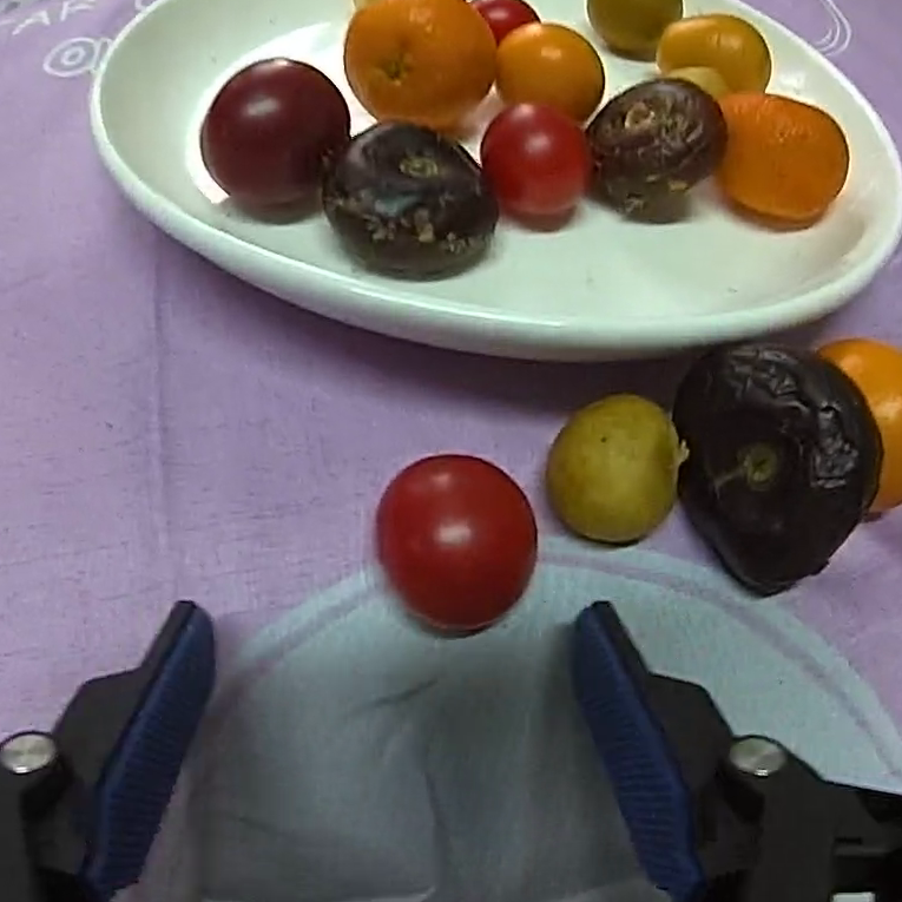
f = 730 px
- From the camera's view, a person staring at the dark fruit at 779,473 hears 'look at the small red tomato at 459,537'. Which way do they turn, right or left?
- left
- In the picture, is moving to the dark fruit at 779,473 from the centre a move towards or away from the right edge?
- towards
